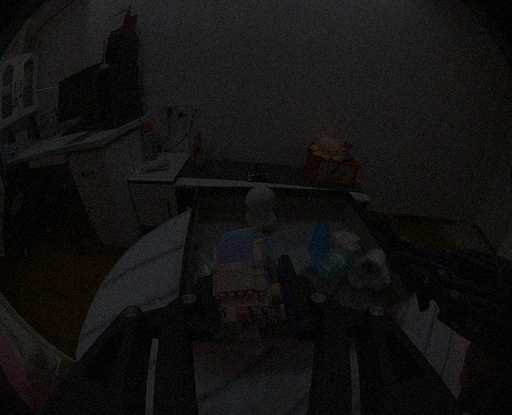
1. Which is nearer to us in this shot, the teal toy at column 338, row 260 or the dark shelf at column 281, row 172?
the teal toy
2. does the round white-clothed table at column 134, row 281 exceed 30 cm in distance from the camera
nope
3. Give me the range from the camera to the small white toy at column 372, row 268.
22.4 cm
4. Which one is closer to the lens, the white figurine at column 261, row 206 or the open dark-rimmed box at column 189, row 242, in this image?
the open dark-rimmed box
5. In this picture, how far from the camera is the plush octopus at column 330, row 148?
106.9 cm
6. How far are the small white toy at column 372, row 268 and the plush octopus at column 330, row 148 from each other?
100.3 cm
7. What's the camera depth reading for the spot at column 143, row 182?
97.7 cm
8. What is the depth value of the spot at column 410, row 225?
162.8 cm
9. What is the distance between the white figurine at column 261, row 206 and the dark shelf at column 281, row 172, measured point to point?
98.9 cm
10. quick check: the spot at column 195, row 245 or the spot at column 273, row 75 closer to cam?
the spot at column 195, row 245
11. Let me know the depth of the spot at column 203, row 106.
110.5 cm
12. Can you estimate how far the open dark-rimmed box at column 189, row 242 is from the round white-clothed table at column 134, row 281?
9.7 cm
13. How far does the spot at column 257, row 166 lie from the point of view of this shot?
121.2 cm
